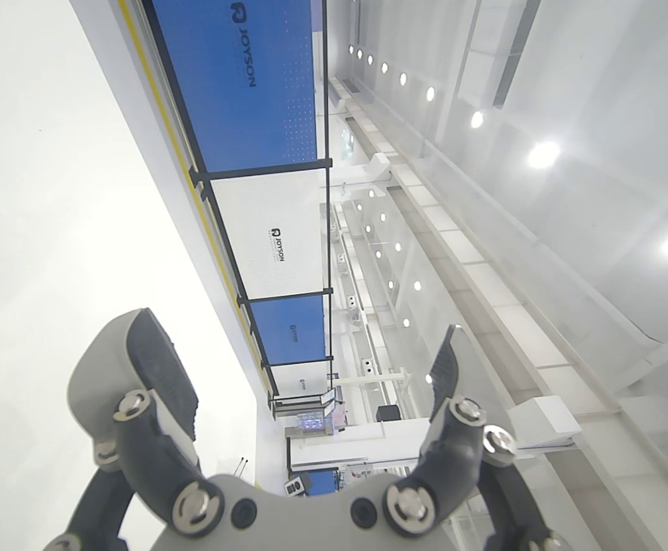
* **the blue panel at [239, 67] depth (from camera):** 191cm
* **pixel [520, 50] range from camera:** 396cm
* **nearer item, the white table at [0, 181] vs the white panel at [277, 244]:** the white table
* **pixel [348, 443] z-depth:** 408cm
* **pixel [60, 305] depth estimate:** 22cm
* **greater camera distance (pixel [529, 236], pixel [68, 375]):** pixel [529, 236]
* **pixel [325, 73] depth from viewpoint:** 201cm
